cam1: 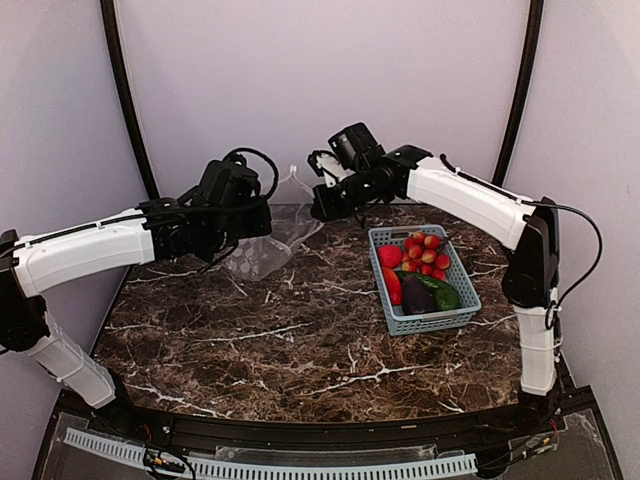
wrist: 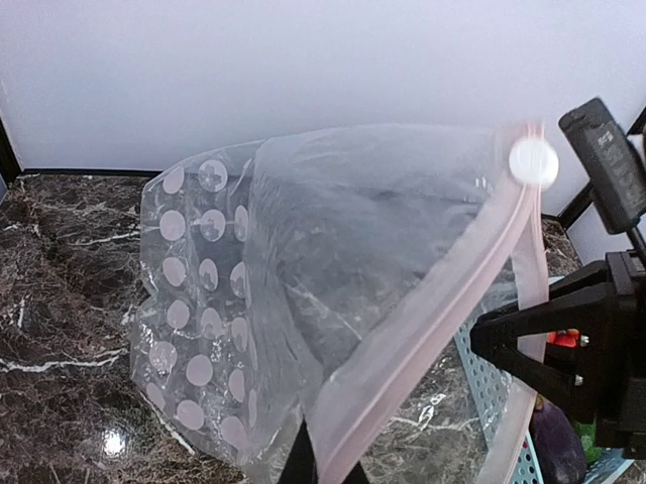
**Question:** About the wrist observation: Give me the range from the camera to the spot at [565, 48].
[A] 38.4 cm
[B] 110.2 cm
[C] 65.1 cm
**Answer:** [A]

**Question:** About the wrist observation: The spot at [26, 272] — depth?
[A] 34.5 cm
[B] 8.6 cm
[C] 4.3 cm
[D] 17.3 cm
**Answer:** [A]

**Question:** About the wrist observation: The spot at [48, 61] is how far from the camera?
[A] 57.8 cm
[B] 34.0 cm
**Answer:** [B]

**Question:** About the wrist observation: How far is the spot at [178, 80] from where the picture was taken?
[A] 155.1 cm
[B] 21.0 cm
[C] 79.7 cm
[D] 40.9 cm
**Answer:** [D]

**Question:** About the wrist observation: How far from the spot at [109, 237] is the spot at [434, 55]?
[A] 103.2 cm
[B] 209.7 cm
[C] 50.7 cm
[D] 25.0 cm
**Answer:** [C]

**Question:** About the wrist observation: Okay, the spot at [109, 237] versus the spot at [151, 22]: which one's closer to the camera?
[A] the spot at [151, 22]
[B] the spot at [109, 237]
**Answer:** [A]

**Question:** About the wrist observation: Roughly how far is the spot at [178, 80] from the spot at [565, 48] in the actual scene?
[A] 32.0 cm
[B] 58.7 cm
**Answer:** [B]

